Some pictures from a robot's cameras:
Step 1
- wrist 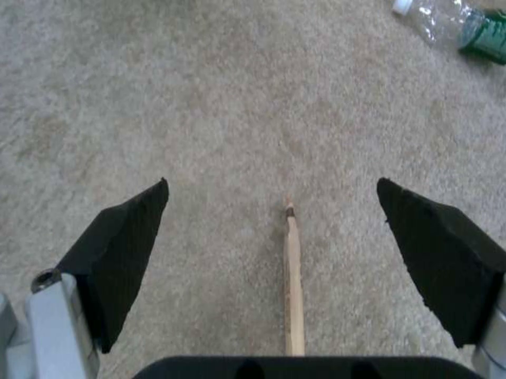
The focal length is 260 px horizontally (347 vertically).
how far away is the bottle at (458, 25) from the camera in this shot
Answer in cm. 32.4 centimeters
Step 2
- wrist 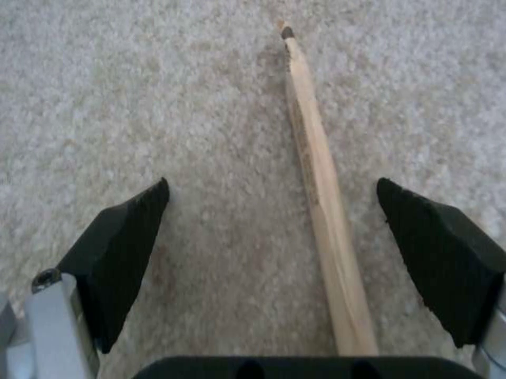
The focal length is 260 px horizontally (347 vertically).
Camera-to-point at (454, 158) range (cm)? 11.3 centimeters
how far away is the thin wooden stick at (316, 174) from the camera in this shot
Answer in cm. 10.4 centimeters
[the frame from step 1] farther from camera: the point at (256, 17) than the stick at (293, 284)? yes
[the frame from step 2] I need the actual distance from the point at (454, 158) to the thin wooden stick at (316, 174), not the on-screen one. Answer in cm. 6.5 centimeters
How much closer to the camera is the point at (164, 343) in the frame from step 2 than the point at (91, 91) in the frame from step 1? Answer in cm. 14.2 centimeters
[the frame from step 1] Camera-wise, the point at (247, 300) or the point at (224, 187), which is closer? the point at (247, 300)
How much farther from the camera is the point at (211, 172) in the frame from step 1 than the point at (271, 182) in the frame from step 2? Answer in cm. 10.9 centimeters
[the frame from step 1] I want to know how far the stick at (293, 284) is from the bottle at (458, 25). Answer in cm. 34.5 centimeters
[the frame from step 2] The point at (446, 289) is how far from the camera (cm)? 8.1 centimeters
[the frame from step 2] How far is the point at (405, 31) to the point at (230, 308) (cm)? 14.2 centimeters
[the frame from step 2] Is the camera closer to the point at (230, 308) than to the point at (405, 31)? yes
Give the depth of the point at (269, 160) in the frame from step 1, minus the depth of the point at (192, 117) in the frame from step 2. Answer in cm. 10.7 centimeters
